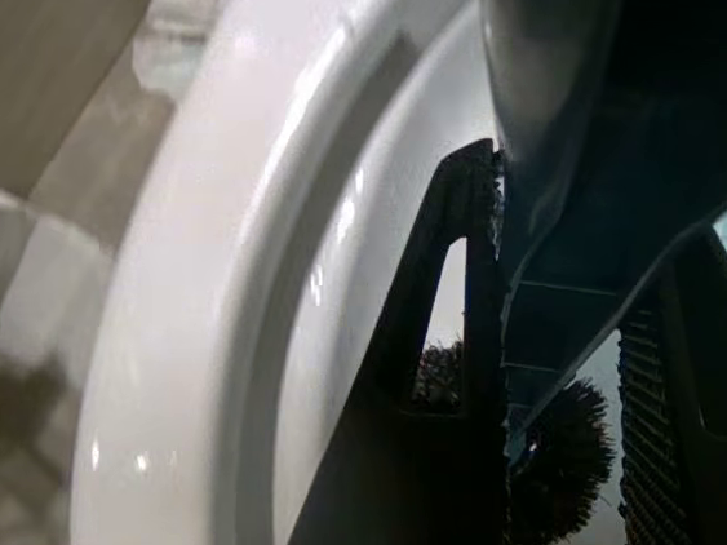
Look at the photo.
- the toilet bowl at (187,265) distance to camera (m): 0.274
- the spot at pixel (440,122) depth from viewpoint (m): 0.336
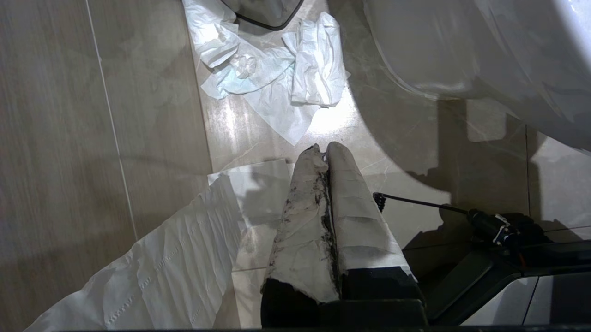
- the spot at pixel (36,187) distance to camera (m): 0.222
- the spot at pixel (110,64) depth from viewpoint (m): 0.332
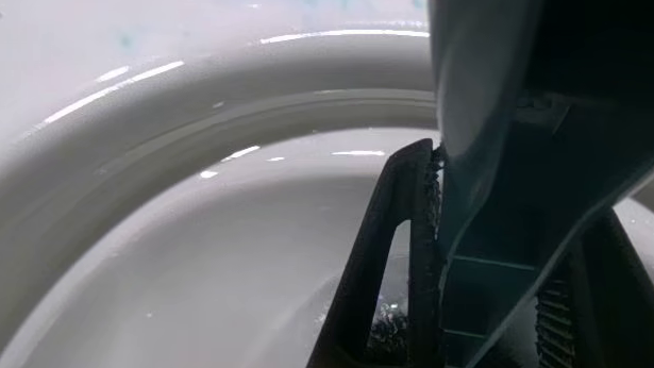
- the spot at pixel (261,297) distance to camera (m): 0.252
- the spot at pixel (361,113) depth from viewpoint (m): 0.179
